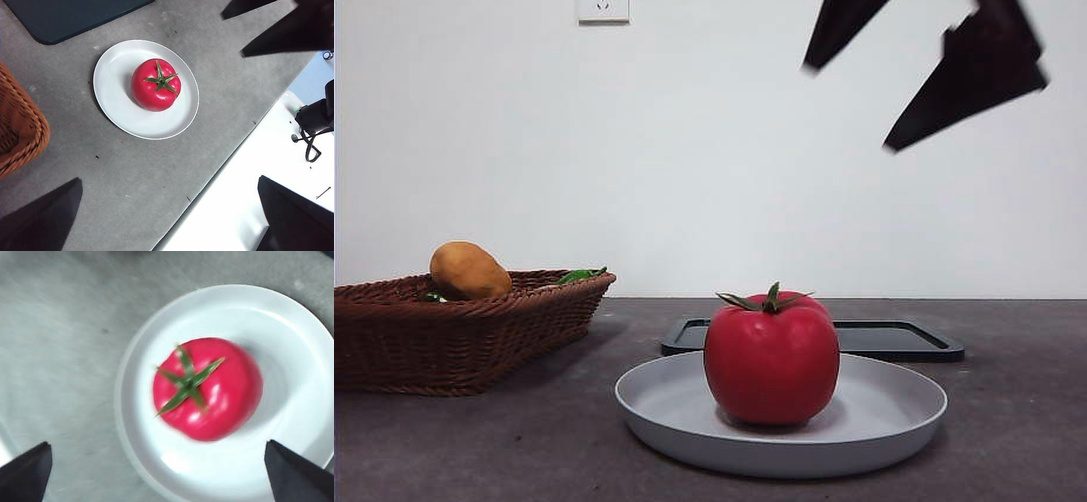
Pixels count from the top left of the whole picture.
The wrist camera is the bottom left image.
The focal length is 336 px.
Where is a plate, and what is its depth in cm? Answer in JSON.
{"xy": [137, 417], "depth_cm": 30.4}
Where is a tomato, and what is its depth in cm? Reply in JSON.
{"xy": [207, 389], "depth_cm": 23.2}
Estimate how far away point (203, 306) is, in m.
0.304
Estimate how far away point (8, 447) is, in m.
0.358
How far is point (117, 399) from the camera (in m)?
0.304
